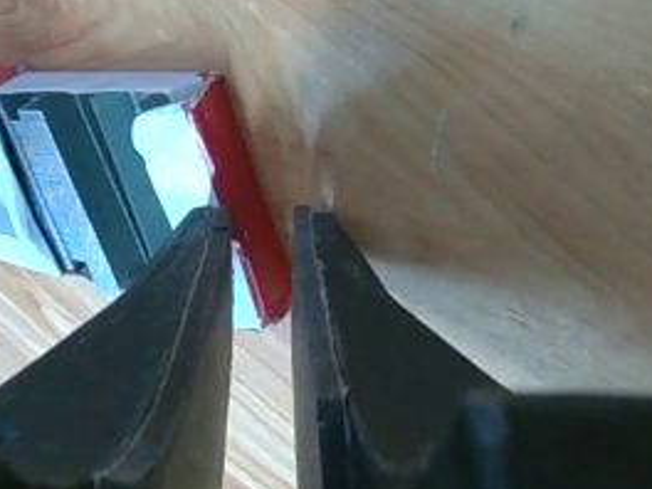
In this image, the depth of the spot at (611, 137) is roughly 4.4 inches.
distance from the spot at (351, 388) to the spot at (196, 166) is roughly 2.9 inches
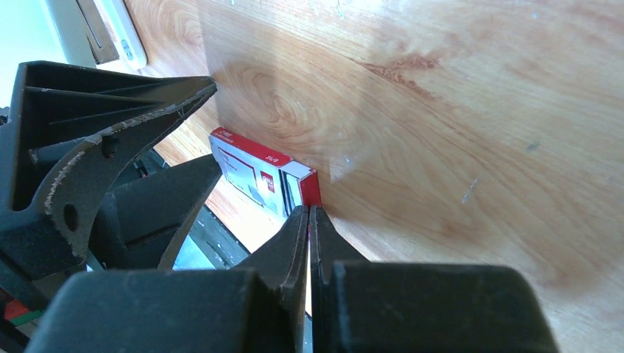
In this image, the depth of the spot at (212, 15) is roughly 5.7 inches.
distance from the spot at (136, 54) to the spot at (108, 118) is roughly 4.9 inches
